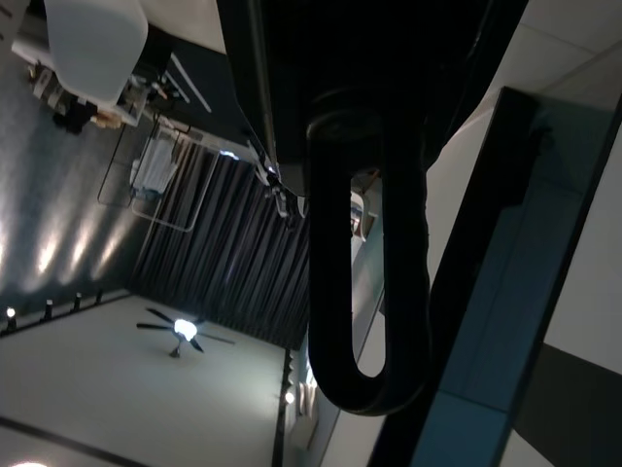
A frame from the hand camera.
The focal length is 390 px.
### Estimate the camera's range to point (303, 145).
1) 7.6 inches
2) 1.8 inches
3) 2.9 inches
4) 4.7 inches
3)

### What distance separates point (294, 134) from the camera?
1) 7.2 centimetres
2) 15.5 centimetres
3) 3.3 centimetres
1)

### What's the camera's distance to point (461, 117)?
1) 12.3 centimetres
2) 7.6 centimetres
2)

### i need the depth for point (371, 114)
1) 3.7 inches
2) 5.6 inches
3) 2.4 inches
3)

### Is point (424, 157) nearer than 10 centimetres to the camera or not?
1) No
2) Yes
2)

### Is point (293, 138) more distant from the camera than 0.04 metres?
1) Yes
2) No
1)

